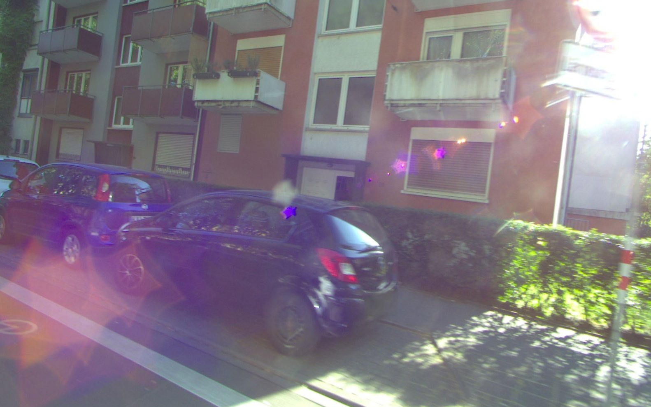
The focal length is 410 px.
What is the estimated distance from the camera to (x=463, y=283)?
769cm

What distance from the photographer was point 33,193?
676 cm

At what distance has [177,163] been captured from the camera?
15.9 metres

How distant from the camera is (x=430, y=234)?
7.02 metres

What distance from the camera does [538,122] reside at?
8809 millimetres

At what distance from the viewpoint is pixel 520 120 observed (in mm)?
9000

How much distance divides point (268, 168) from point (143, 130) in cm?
740

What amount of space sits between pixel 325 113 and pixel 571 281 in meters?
8.76

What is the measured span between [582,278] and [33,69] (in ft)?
84.3

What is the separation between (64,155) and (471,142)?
19.8 meters

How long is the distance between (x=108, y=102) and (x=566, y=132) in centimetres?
1831

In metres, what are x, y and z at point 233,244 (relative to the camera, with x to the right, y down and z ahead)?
(-0.94, 0.40, 4.22)

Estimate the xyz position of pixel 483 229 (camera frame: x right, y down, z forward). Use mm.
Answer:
(2575, 407, 6562)

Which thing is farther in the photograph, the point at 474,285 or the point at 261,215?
the point at 474,285

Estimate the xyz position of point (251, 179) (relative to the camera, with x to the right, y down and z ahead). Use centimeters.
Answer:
(-239, -75, 1309)

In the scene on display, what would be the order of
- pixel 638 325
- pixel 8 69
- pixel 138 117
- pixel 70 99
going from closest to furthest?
1. pixel 638 325
2. pixel 138 117
3. pixel 70 99
4. pixel 8 69

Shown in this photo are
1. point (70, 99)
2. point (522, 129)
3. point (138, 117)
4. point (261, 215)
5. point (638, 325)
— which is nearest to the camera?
point (261, 215)

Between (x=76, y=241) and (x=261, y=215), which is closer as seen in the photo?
(x=261, y=215)

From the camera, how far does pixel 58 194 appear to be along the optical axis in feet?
20.9

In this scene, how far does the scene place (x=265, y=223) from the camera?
4.51m

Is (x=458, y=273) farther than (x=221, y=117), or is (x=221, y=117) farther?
(x=221, y=117)

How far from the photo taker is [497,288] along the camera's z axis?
6662 millimetres

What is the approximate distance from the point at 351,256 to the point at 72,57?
20973 mm
